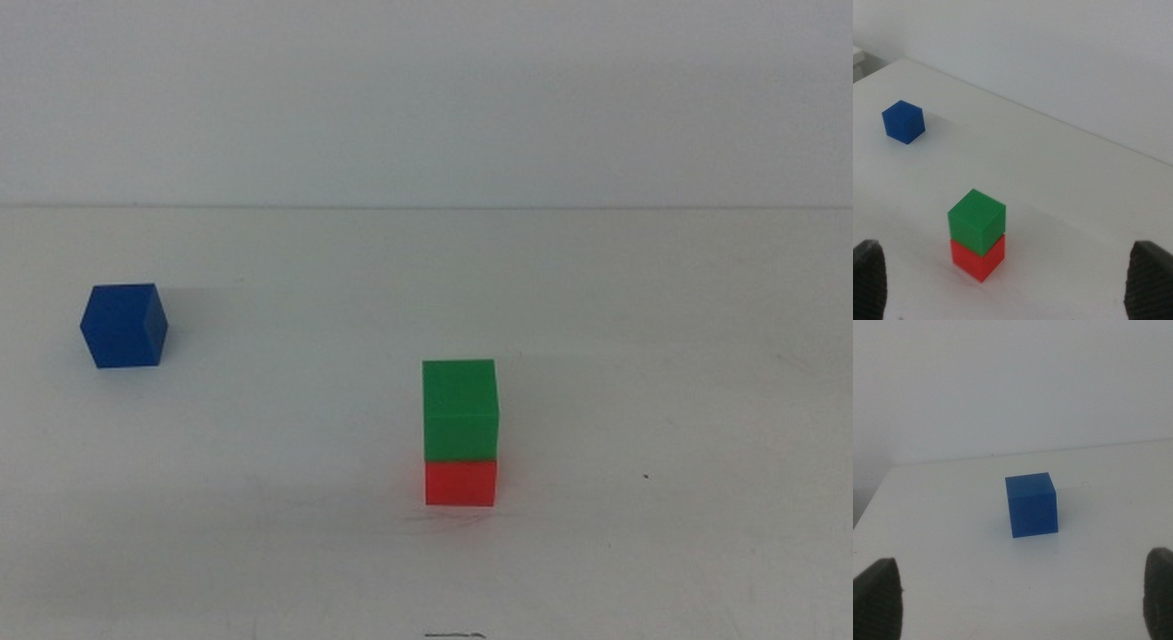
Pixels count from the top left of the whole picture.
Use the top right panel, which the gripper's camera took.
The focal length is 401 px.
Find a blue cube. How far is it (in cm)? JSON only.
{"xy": [903, 121], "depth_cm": 67.6}
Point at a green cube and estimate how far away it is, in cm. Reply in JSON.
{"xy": [977, 215], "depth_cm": 46.6}
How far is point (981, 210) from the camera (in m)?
0.471
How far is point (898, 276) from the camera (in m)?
0.529
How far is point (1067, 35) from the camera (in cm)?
65.6
